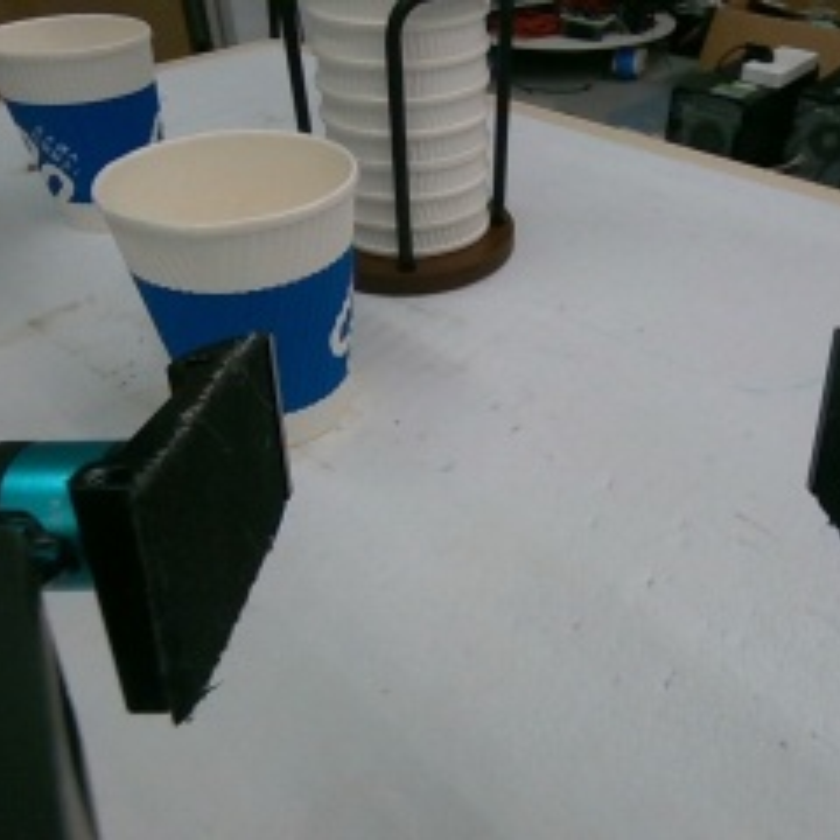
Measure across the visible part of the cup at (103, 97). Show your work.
Real span: about 7.0 cm
Edges: (26, 139), (153, 72)
Span in pixels = sqrt((153 - 26)^2 + (139 - 72)^2) = 144 px
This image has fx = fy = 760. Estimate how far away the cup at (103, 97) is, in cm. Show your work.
Depth = focal length * real span / span in pixels = 760 * 7.0 / 144 = 36.9 cm
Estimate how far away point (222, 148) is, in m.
0.260
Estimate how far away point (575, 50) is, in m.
2.961
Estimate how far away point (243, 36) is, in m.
2.002
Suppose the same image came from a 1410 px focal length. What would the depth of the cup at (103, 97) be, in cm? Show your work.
Depth = focal length * real span / span in pixels = 1410 * 7.0 / 144 = 68.5 cm
